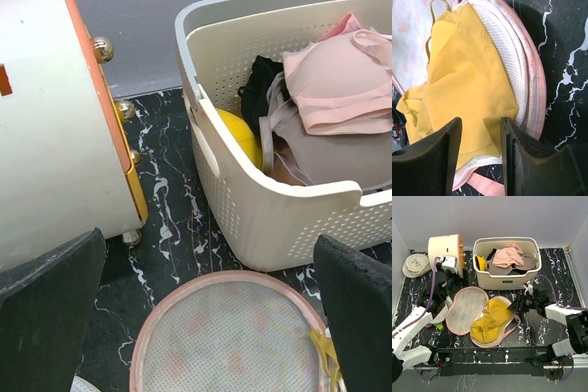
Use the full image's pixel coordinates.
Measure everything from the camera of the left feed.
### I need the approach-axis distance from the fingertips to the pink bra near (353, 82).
24.1 cm.

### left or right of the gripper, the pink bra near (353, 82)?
Right, no doubt.

